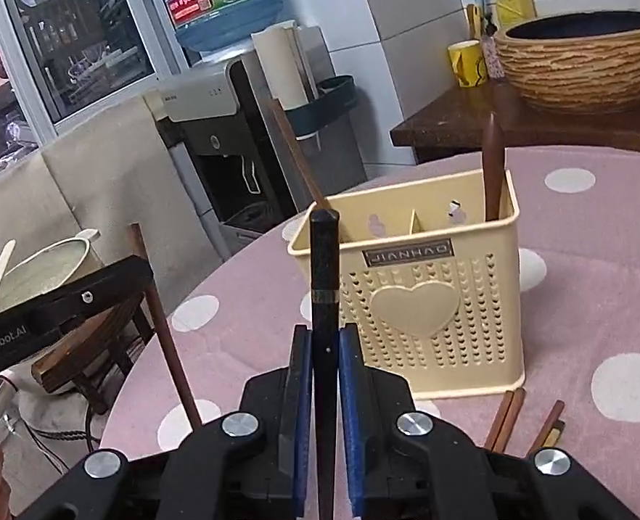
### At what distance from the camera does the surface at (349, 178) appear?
From the viewpoint of this photo, the surface at (349, 178) is 109.5 cm away.

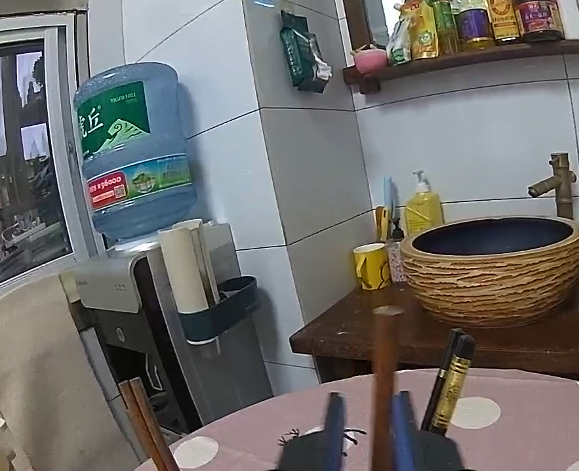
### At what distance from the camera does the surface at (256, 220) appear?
From the viewpoint of this photo, the surface at (256, 220) is 90.0 cm away.

